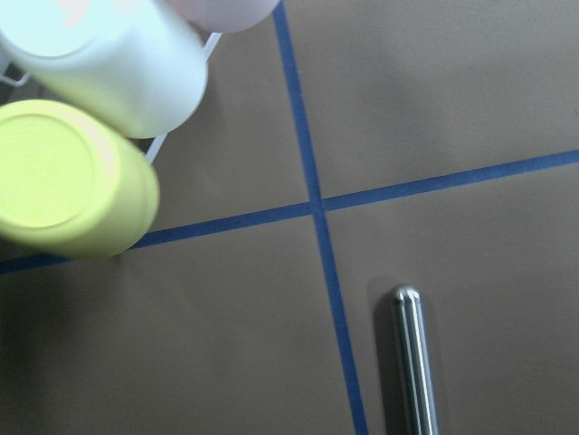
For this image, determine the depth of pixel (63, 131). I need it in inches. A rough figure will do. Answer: It's about 6 in away.
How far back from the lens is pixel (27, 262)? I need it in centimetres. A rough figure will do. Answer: It's about 31 cm away.
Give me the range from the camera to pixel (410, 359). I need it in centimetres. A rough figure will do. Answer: It's roughly 31 cm from the lens.
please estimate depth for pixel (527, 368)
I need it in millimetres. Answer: Close to 323 mm.
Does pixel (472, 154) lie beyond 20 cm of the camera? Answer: yes
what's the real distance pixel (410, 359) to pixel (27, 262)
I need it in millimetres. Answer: About 293 mm apart.
